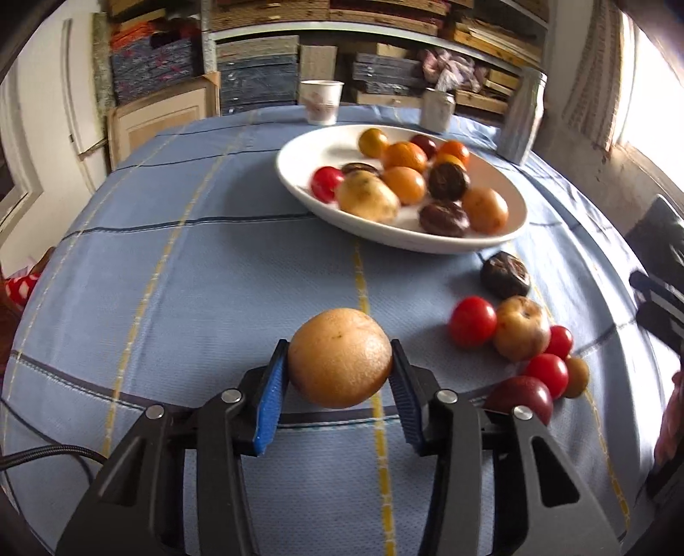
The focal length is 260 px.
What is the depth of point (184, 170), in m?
0.288
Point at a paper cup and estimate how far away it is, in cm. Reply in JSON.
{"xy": [321, 95], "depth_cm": 37.0}
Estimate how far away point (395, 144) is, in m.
0.237
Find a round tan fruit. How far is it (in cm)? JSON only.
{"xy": [340, 352], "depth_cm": 9.7}
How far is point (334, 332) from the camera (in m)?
0.102
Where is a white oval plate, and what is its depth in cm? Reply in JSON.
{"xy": [314, 149], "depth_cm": 27.2}
